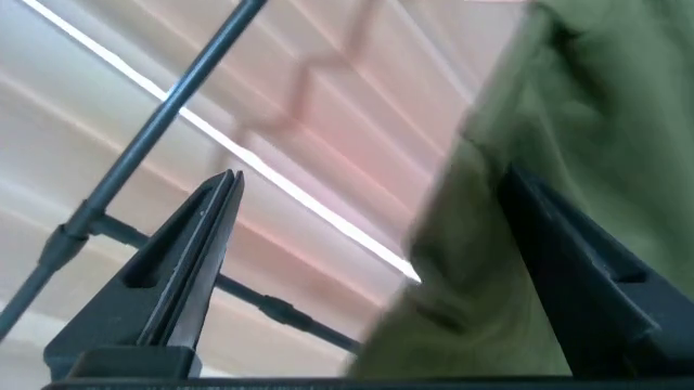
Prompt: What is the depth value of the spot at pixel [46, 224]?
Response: About 53.7 centimeters

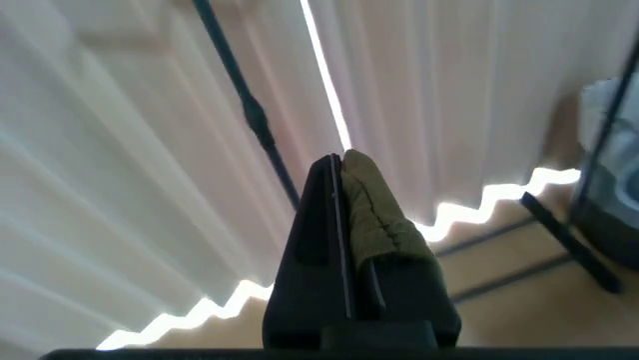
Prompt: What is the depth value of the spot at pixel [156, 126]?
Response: About 68.2 centimeters

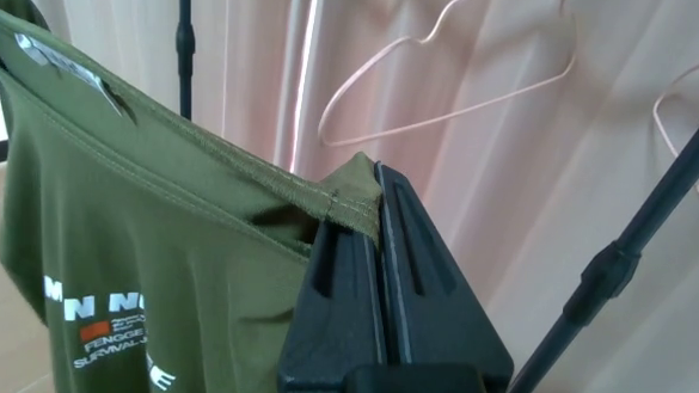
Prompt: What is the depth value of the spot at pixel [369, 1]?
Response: About 58.4 centimeters

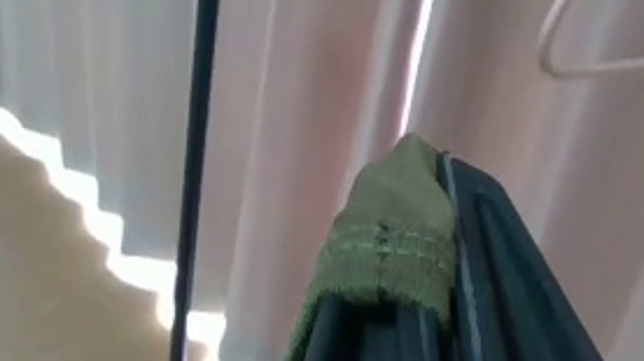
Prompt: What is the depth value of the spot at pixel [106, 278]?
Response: About 138.6 centimeters

